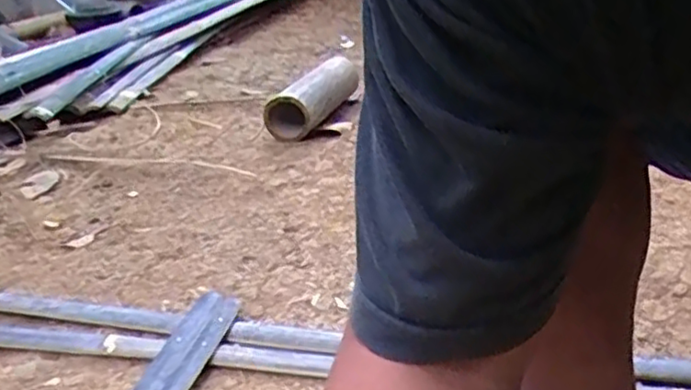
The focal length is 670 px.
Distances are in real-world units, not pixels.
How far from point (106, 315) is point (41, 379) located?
0.100 metres

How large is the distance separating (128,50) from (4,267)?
78.3cm

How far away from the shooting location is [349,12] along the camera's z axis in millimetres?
2273

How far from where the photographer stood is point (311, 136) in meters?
1.251

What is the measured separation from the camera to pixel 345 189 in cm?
105.3

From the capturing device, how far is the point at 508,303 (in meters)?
0.278

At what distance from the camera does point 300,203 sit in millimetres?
1011

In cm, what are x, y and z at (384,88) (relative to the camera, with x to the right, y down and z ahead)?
(1.6, -4.3, 27.1)

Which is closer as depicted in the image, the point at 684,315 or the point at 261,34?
the point at 684,315

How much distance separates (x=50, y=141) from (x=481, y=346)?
3.783ft

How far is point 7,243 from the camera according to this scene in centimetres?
92.5

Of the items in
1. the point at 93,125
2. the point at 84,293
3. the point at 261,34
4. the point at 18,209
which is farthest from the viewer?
the point at 261,34

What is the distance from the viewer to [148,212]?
3.261 ft

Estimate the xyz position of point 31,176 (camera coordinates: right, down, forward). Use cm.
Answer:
(-52.8, -3.2, 112.5)

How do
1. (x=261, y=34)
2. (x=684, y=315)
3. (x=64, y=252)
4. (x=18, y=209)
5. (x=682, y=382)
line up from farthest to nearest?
(x=261, y=34), (x=18, y=209), (x=64, y=252), (x=684, y=315), (x=682, y=382)

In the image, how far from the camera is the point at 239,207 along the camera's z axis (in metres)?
1.004

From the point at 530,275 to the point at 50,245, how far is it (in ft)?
2.701

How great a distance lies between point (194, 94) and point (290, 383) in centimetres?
94.6

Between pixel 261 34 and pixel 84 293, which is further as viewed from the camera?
pixel 261 34

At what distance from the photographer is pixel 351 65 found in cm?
142.5

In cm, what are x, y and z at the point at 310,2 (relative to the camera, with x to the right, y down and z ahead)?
(-12.3, -66.7, 231.7)

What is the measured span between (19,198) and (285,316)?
0.548 m
